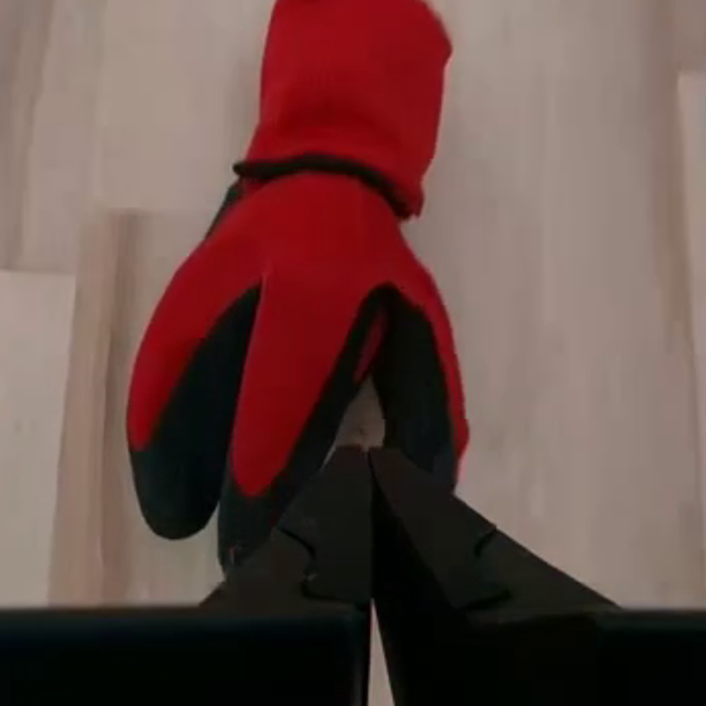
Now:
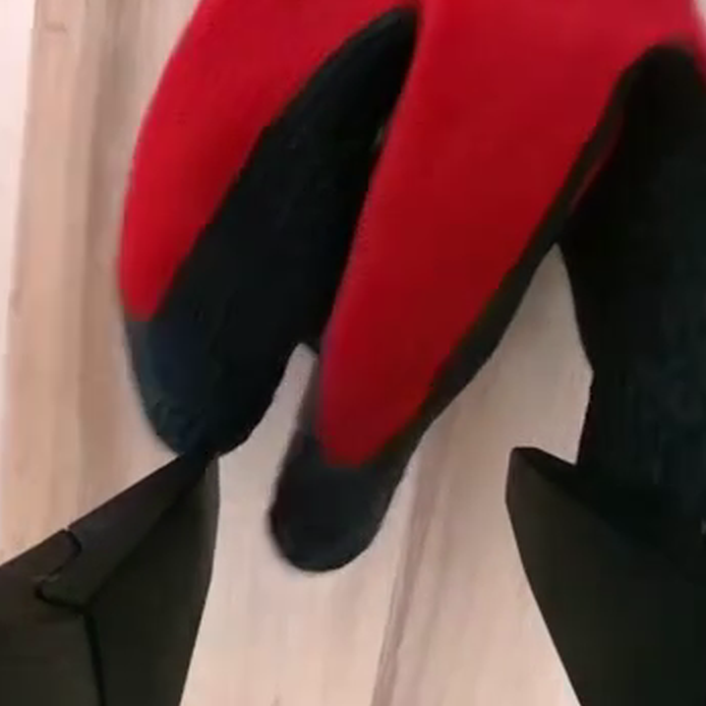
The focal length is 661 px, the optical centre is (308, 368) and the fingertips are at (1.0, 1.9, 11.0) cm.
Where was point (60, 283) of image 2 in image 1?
[89, 447]
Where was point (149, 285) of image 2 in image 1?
[144, 427]
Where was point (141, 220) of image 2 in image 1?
[139, 391]
